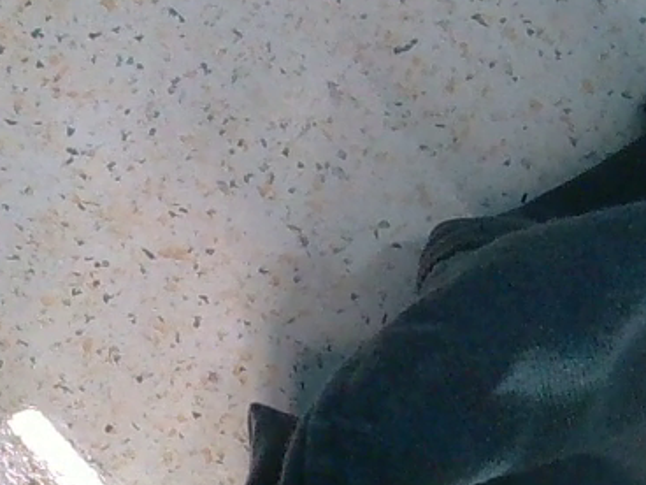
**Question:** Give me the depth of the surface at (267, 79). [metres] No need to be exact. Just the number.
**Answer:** 0.21

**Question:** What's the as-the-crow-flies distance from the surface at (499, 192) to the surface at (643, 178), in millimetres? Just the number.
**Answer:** 41

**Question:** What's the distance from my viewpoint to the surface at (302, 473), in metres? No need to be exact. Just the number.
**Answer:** 0.08

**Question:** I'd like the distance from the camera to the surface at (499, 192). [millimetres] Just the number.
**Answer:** 209

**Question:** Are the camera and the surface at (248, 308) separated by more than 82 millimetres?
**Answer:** yes

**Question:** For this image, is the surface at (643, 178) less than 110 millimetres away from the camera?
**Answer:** no

